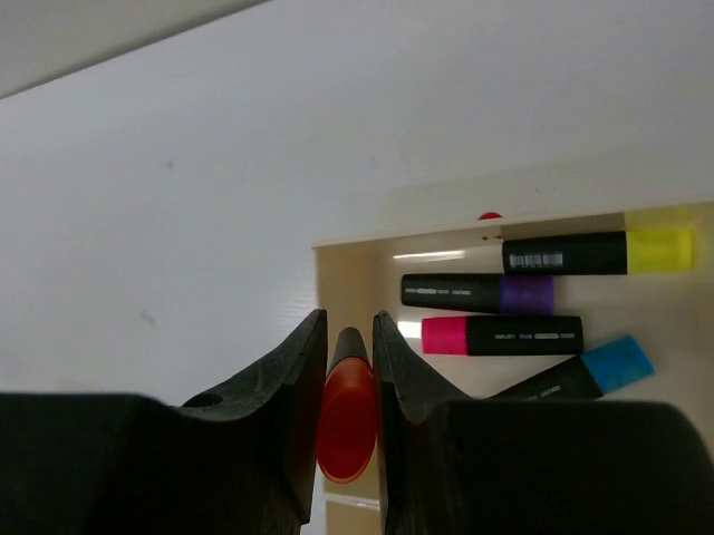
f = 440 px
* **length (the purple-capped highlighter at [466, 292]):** 103 mm
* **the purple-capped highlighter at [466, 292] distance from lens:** 302 mm
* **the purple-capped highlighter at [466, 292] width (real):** 25 mm
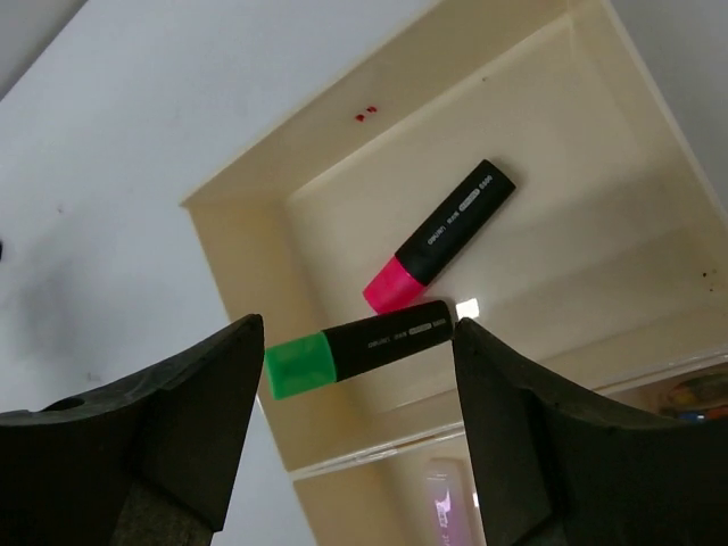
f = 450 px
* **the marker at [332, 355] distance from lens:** 217 mm
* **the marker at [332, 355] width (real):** 26 mm
